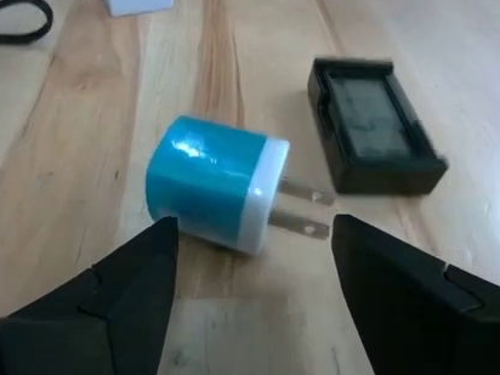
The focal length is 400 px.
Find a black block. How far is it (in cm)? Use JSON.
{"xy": [375, 126], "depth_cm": 14.4}
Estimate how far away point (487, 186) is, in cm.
14.5
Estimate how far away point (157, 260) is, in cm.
8.4
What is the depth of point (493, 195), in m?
0.142
